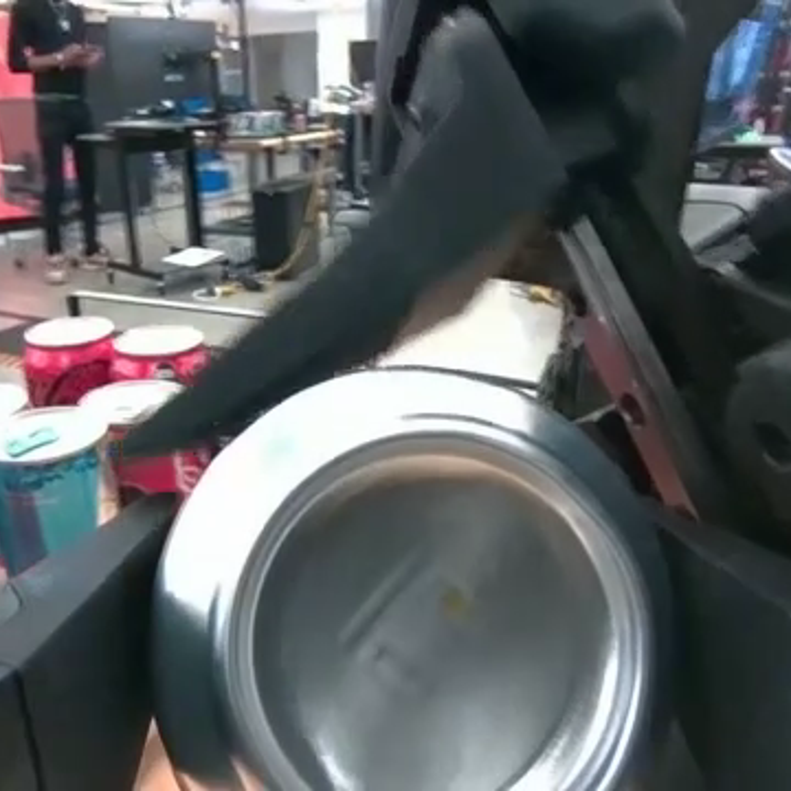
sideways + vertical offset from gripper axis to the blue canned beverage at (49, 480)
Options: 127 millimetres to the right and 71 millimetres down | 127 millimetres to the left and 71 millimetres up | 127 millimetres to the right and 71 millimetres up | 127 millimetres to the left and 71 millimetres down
127 millimetres to the left and 71 millimetres down
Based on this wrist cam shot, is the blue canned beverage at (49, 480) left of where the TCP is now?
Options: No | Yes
Yes
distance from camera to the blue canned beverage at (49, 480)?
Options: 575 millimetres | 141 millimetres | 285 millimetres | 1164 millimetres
285 millimetres
